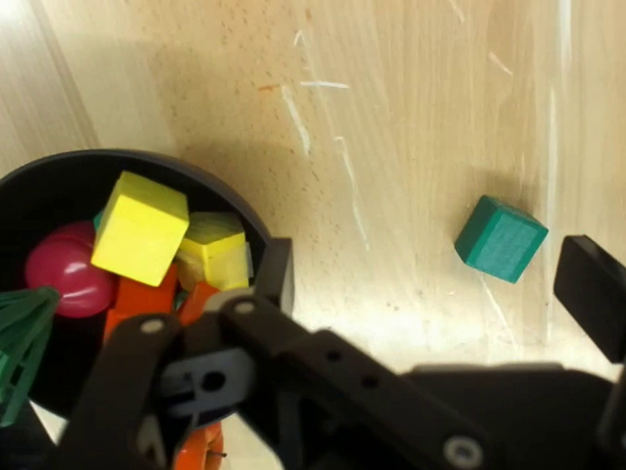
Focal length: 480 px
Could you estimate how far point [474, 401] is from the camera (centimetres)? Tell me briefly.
From where the picture was taken, point [474, 401] is about 8.3cm away.
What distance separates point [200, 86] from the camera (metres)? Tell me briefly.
The camera sees point [200, 86] at a depth of 0.285m.
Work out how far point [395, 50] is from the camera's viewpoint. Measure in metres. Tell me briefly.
Point [395, 50] has a depth from the camera of 0.273m.
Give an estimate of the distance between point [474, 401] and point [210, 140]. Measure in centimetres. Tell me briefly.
A straight line from point [474, 401] to point [210, 140] would be 24.6cm long.
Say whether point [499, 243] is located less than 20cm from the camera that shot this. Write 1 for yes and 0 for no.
0
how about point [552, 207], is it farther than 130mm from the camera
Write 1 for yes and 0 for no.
1
